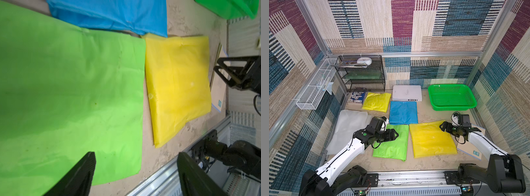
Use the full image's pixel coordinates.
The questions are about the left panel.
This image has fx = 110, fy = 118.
Query: fingertips to the lime green raincoat at pixel (62, 84), full move in tool frame pls
In cm, please. Digits only. Positive means right and down and forward.
Result: [-10.2, -3.5, 7.2]
